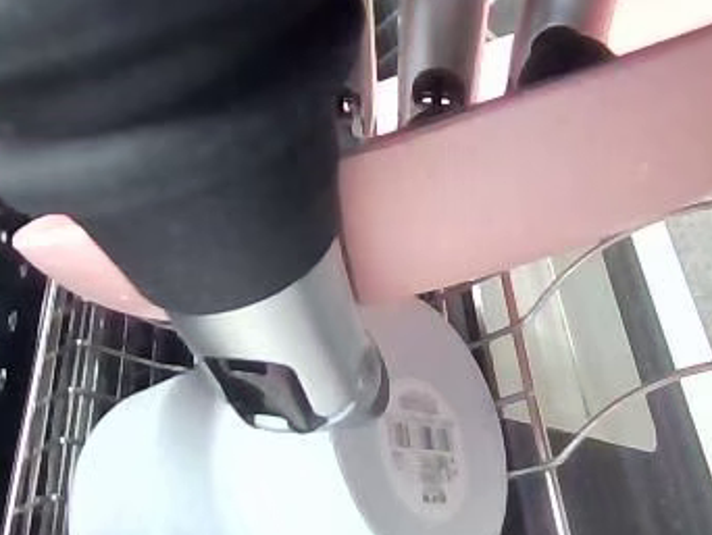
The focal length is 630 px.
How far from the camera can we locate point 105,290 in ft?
0.324

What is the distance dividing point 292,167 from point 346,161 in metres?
0.023

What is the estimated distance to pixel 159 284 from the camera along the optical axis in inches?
2.65

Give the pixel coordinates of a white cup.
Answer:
(271, 521)

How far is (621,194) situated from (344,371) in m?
0.046

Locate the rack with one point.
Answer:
(581, 436)

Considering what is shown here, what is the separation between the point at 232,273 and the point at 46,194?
20 millimetres

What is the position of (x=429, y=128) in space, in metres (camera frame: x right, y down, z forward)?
(0.010, -0.019, 0.085)

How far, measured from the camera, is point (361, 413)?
10.5 cm

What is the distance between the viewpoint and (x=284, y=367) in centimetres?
8.3

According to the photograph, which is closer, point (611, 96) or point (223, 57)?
point (223, 57)

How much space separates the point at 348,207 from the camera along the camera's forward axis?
8.3cm

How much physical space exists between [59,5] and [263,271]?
3.4 cm

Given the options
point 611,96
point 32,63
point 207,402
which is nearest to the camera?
point 32,63

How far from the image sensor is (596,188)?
8.6cm

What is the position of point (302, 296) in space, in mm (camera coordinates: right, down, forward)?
(-6, 3, 76)

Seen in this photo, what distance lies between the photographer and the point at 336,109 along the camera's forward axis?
0.214 ft

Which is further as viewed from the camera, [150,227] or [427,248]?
[427,248]

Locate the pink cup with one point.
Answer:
(677, 103)

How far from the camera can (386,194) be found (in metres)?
0.085
